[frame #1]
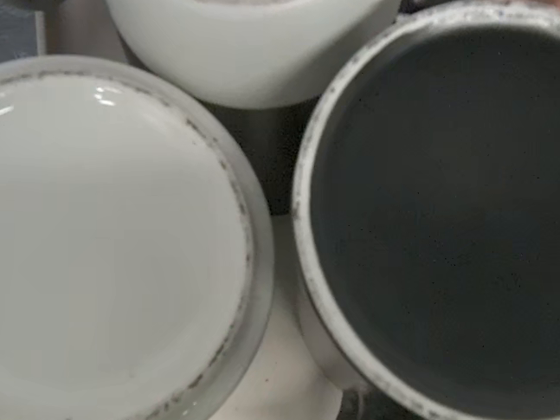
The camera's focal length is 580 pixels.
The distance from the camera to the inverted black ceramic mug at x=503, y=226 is 10.7cm.
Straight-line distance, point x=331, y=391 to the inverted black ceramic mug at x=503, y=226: 10.5cm.
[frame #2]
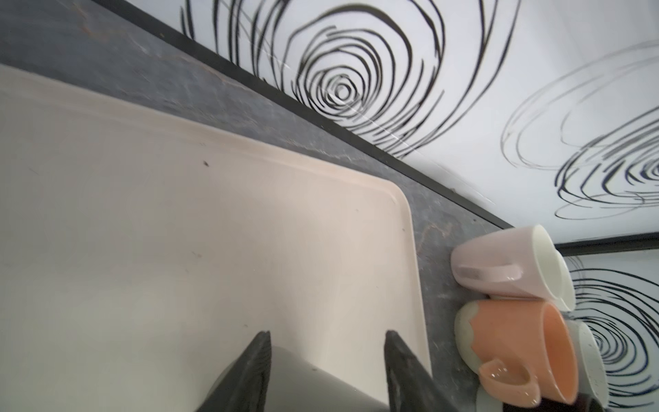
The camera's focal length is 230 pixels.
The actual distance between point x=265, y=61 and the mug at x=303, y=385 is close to 28.3cm.
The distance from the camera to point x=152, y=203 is 15.3cm.
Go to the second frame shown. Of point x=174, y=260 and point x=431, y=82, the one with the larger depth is point x=431, y=82.
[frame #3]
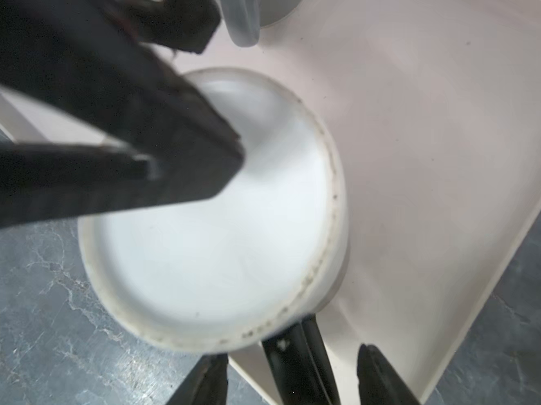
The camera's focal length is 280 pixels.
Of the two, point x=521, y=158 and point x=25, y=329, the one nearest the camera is point x=521, y=158.
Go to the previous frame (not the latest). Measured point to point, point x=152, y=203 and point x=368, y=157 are 22.6cm apart.
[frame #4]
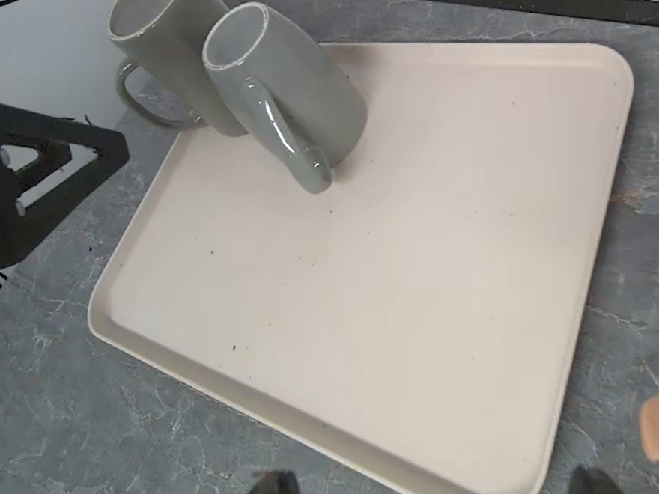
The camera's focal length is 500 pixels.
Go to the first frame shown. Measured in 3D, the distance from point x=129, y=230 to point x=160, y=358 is 2.5cm.
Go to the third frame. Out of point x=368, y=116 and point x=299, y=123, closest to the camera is point x=299, y=123.
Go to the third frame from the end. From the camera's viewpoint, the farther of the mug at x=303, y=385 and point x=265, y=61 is point x=265, y=61.
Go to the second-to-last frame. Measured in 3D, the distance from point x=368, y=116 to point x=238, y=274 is 14.2cm.
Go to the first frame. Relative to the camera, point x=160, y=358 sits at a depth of 11.3cm.
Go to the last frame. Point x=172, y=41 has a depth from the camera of 38.1cm.
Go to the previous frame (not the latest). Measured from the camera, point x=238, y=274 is 6.7cm away.
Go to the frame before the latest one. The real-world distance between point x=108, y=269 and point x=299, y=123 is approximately 6.0cm.
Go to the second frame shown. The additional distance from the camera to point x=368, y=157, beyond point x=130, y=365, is 16.3cm.
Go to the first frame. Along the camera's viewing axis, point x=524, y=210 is 10.7cm out.
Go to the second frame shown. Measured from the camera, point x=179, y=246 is 15.5cm away.
